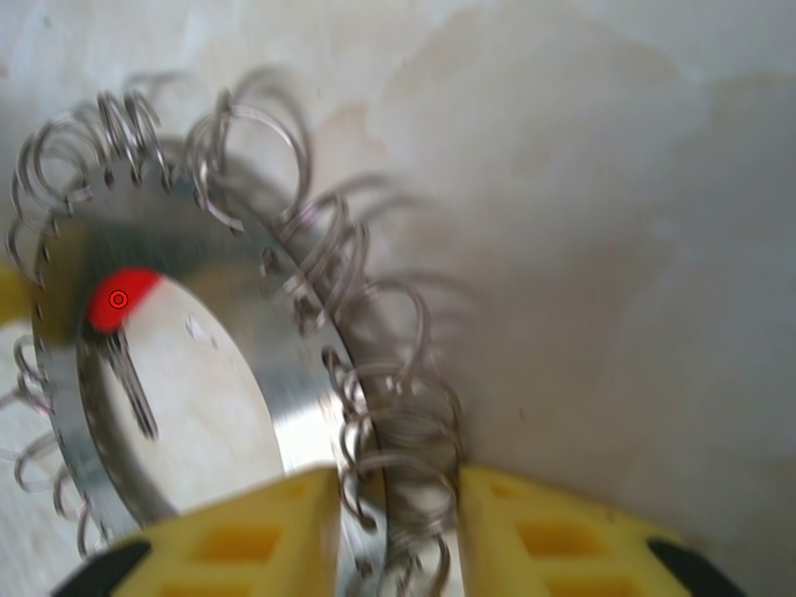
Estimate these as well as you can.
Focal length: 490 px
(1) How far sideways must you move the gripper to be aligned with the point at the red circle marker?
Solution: Left: 78 mm
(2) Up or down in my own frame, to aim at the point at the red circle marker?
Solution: Up
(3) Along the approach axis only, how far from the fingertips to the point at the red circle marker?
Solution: About 54 mm
